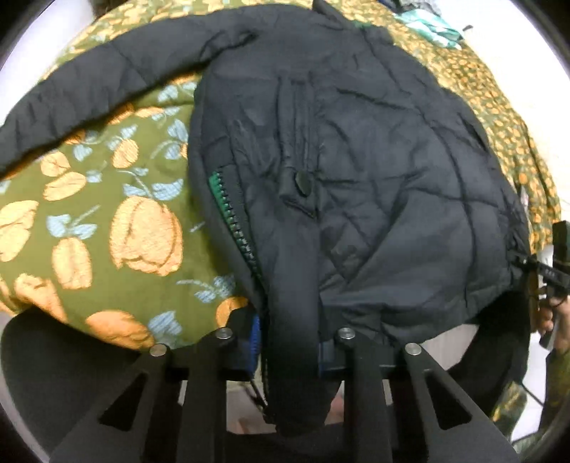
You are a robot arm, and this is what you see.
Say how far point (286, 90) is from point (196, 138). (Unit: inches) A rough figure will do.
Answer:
3
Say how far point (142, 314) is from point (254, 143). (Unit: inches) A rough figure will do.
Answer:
4
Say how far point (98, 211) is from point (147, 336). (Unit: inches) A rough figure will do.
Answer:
3
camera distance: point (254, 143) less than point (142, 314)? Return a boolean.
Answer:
False
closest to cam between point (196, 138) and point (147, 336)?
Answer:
point (147, 336)
